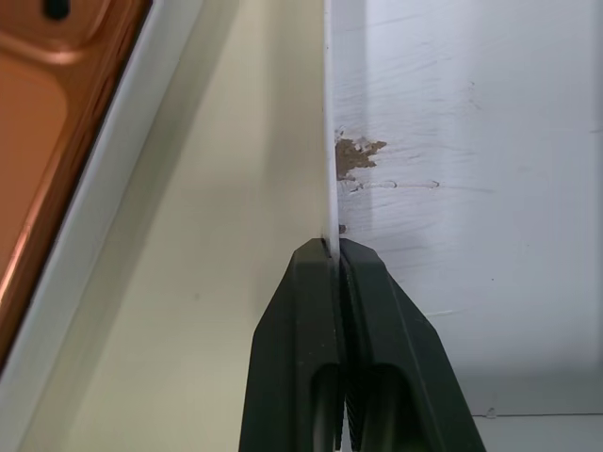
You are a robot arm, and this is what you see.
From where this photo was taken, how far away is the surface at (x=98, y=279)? 4.4 inches.
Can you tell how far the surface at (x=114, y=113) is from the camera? 3.7 inches.
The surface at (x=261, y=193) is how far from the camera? 4.5 inches.
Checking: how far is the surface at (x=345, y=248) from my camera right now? 3.5 inches.
